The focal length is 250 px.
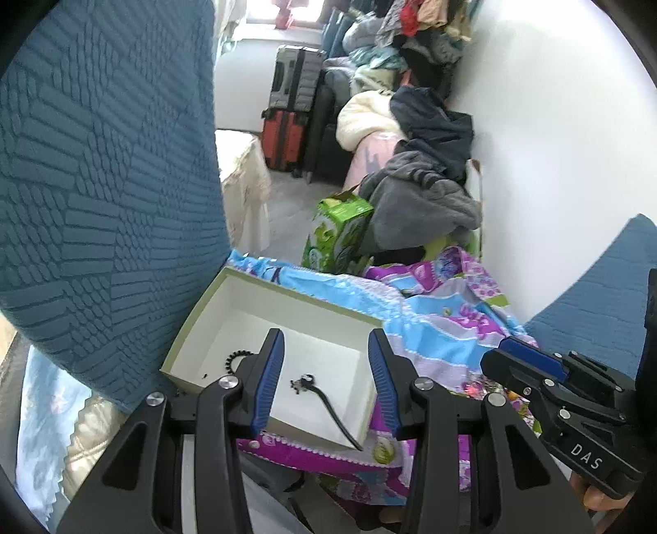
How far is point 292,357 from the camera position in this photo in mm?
385

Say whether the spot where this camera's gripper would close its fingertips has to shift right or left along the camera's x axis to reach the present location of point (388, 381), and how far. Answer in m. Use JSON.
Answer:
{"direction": "right", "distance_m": 0.023}

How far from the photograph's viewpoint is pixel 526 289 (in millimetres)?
593

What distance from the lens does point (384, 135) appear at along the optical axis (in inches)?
34.95

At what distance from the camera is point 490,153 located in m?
0.80

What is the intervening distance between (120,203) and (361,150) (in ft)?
3.40

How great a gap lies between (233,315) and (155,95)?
35.4 cm

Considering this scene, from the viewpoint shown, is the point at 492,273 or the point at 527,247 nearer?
the point at 527,247

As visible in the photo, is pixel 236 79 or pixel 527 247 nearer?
pixel 527 247

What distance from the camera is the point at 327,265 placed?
909mm

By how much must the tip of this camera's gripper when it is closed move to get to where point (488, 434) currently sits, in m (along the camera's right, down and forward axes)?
(0.048, 0.013, -0.080)

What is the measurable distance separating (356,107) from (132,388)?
129.4cm

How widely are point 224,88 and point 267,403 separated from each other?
233.4 cm

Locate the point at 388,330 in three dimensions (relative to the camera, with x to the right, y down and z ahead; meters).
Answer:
(0.116, 0.111, 0.448)

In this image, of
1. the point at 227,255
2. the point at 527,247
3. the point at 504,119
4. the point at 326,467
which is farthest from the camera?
the point at 504,119

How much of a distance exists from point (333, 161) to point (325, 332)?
123.4cm

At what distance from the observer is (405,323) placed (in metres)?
0.47

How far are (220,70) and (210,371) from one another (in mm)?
2223

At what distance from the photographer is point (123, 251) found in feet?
0.57

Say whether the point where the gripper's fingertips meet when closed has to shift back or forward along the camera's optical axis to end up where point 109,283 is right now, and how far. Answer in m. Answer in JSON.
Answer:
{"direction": "forward", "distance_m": 0.027}

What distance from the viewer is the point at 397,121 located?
862mm

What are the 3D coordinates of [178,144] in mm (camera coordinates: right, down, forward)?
(-169, -146, 228)

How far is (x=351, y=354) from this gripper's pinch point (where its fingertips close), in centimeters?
29.8

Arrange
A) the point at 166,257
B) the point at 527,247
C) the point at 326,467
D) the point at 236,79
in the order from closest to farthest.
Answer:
the point at 166,257 < the point at 326,467 < the point at 527,247 < the point at 236,79

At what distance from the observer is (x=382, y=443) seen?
30.5 centimetres

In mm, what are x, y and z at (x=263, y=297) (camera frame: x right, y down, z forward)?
(-93, 40, 371)

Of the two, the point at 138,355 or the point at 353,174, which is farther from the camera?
the point at 353,174
